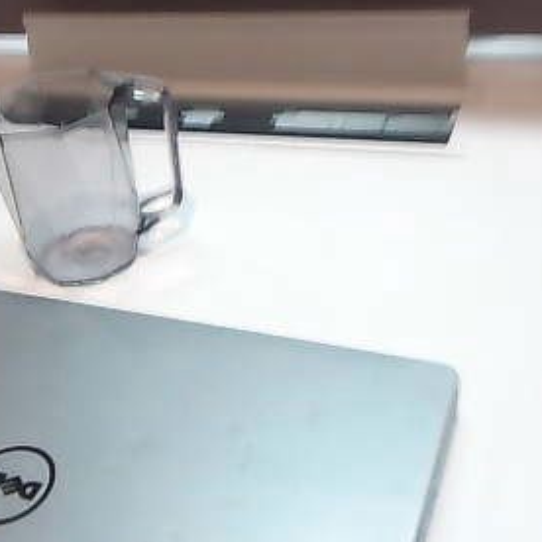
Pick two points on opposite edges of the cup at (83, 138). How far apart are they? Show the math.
Physical size ≈ 11.5 cm
Edge pixels: (55, 73), (134, 257)
Size in the image = √((134 - 55)² + (257 - 73)²) = 200 px
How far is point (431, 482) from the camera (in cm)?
33.9
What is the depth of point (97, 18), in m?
0.738
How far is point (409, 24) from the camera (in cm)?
64.5
